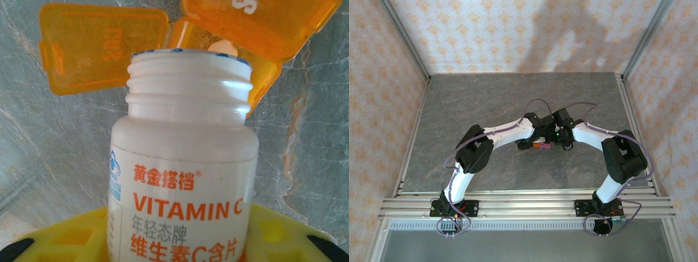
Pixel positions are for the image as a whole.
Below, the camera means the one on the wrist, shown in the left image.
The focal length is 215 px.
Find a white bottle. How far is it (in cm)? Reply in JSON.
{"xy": [182, 180], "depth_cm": 5.2}
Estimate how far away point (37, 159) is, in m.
0.258
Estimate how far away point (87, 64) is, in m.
0.066
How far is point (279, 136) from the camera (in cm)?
10.6
